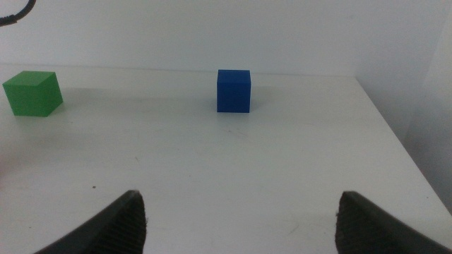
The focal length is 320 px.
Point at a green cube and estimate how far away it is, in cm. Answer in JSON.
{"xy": [32, 92], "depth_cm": 45.6}
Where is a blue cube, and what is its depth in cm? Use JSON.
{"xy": [234, 89], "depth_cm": 47.2}
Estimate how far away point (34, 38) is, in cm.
63.7
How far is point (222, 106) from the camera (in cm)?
49.2
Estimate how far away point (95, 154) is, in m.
0.399
